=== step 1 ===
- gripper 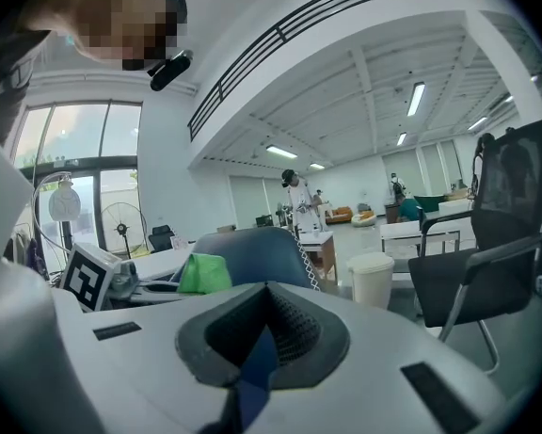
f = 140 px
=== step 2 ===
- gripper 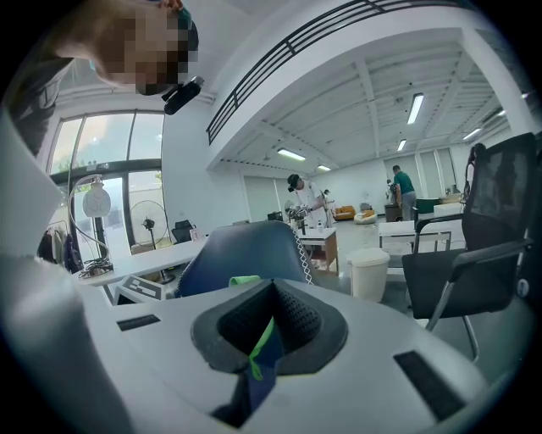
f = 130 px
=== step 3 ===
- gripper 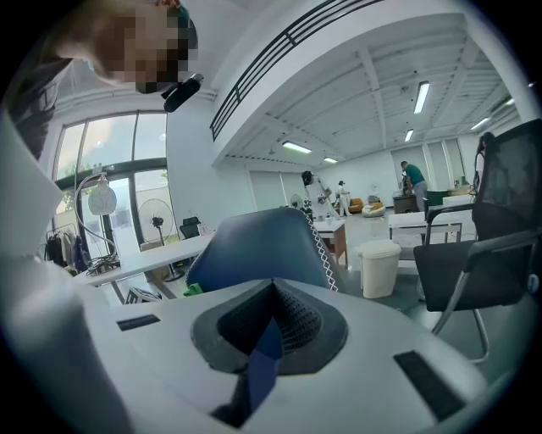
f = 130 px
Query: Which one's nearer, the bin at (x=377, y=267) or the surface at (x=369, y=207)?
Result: The bin at (x=377, y=267) sits closer.
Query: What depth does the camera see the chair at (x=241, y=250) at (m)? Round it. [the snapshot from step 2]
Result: Roughly 0.3 m from the viewpoint.
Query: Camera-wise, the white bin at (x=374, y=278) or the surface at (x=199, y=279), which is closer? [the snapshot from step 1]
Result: It's the surface at (x=199, y=279).
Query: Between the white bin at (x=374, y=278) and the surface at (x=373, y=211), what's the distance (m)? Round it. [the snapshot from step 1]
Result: Straight line: 5.5 m.
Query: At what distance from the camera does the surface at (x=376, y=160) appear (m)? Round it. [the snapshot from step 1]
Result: It's about 4.6 m away.
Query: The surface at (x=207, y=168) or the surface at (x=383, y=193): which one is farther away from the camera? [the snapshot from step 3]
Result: The farther one is the surface at (x=383, y=193).
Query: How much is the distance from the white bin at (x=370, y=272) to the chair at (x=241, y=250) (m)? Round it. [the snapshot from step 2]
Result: About 1.0 m, straight-line.
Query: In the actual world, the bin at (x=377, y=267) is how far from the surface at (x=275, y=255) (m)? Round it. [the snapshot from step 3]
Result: About 0.9 m apart.
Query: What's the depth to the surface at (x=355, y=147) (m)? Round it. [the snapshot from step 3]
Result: 4.2 m or so.
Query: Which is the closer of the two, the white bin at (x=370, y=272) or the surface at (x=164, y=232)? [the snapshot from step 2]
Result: The white bin at (x=370, y=272) is closest.
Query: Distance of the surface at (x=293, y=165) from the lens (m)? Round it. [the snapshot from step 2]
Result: Maybe 5.3 m.
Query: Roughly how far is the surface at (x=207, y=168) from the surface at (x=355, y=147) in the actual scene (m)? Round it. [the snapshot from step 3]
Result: Best guess: 5.5 m.
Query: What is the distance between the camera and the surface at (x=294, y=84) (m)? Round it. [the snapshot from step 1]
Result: 1.6 m from the camera.
